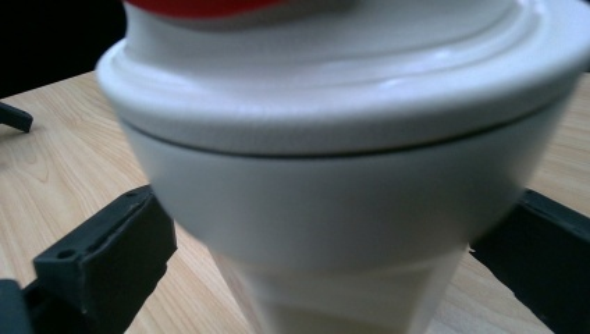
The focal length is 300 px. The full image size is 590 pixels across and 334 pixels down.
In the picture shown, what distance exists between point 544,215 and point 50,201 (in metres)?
0.311

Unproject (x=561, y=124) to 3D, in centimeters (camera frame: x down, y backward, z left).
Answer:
(-3.8, -27.0, -24.0)

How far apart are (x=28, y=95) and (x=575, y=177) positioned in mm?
648

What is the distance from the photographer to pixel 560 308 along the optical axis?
6.2 cm

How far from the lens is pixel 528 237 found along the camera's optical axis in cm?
6.7

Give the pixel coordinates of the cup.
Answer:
(334, 173)

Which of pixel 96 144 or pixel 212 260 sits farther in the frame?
pixel 96 144

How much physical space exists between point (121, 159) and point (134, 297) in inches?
10.06

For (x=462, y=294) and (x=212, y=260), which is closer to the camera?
(x=462, y=294)

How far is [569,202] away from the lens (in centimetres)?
20.1

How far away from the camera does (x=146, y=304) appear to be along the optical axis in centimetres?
17.0

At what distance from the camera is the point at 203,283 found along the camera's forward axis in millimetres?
178

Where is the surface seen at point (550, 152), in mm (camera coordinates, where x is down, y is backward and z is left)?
(-12, -242, -206)

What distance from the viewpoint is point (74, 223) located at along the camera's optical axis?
0.724 ft

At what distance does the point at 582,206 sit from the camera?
197mm

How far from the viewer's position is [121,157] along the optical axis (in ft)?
0.939

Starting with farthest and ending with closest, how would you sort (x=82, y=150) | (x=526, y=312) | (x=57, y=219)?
(x=82, y=150)
(x=57, y=219)
(x=526, y=312)
